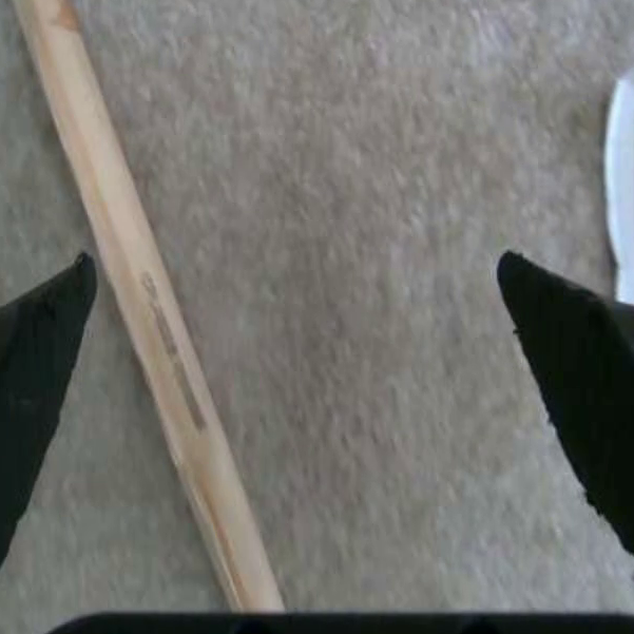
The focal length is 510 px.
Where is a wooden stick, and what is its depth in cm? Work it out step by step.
Location: (202, 454)
Opposite edges: (104, 264), (155, 246)
Span in the image = sqrt((155 - 104)**2 + (264 - 246)**2) = 54 px
Real span ~ 1.5 cm
Distance from the camera = focal length * real span / span in the image = 510 * 1.5 / 54 = 14.2 cm
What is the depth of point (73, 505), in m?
0.14
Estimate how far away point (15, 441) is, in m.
0.09
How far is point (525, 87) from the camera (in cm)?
18.6
